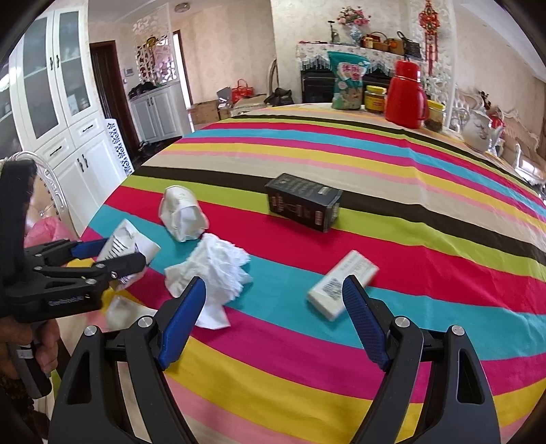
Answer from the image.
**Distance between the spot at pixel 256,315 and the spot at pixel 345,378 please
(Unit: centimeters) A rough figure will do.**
10 cm or so.

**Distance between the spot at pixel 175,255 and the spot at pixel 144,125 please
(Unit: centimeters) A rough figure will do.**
346 cm or so.

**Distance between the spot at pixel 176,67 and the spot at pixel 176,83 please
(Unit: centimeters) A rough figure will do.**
33 cm or so.

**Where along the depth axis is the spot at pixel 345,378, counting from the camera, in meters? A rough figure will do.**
0.13 m.

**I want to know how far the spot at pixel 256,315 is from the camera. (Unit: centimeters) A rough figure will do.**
The depth is 18 cm.

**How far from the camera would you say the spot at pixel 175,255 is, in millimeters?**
Depth: 234 mm.

